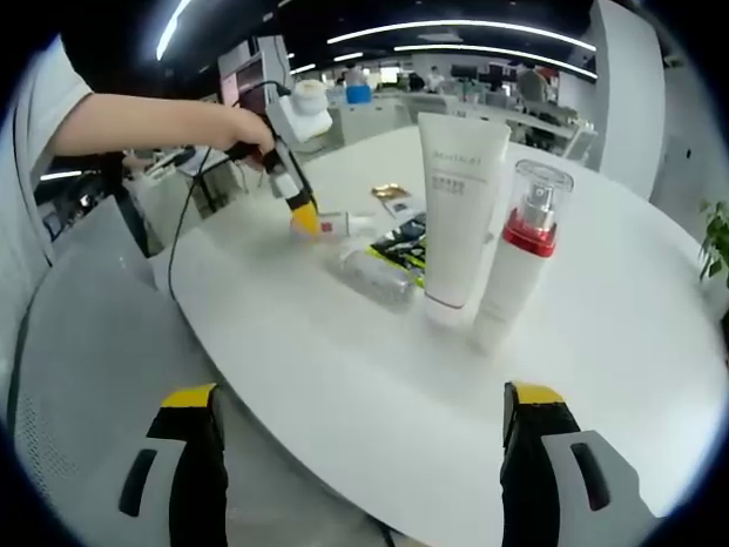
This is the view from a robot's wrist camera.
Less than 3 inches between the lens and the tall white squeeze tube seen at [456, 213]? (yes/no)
no
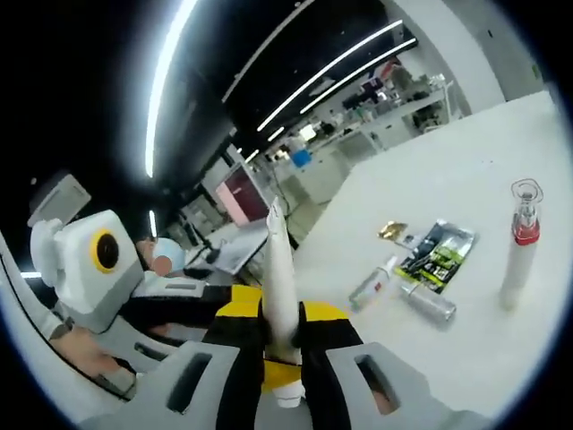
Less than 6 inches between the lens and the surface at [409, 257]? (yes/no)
no
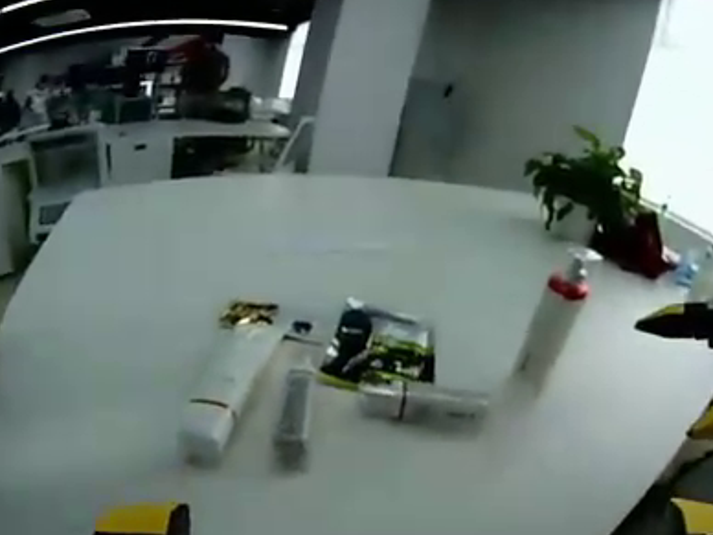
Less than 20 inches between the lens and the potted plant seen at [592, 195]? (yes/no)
no
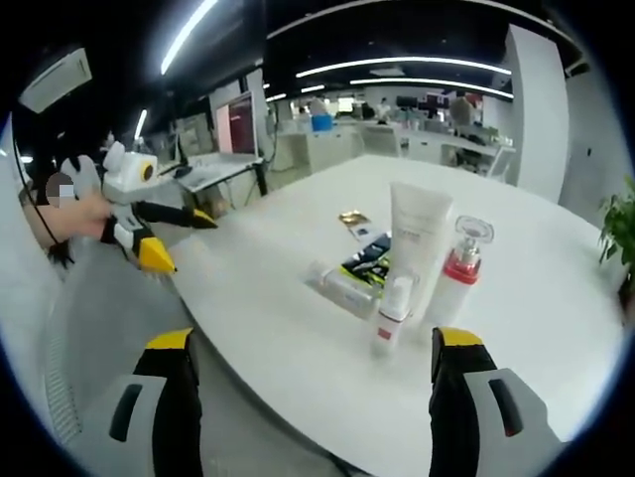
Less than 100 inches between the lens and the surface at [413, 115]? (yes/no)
no
